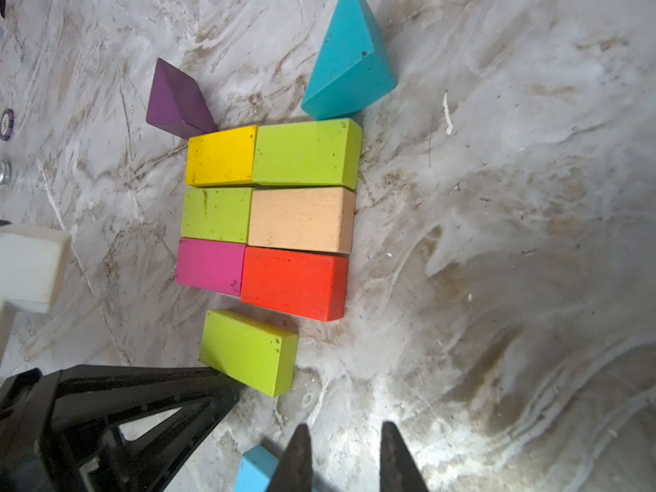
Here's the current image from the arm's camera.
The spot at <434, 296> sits 14.2 cm from the camera.
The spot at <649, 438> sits 10.0 cm from the camera.
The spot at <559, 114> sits 12.3 cm from the camera.
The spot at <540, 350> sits 11.9 cm from the camera.
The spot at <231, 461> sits 19.9 cm from the camera.
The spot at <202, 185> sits 21.4 cm from the camera.
